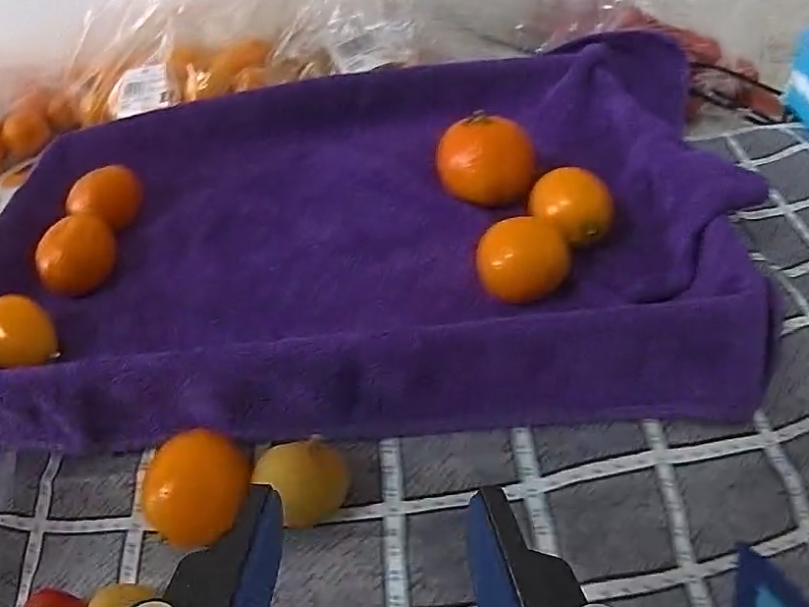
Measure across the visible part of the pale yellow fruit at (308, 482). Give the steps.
Physical size ~ 2.6 cm
Opposite edges: (280, 445), (333, 515)
Apparent size = sqrt((333 - 280)**2 + (515 - 445)**2) = 88 px
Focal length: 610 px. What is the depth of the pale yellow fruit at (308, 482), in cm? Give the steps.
Distance from the camera = focal length * physical size / apparent size = 610 * 2.6 / 88 = 18.0 cm
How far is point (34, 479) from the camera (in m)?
0.200
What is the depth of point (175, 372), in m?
0.183
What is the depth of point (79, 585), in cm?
17.1
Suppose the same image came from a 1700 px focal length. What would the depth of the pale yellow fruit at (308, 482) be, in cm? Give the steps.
Distance from the camera = focal length * physical size / apparent size = 1700 * 2.6 / 88 = 50.2 cm
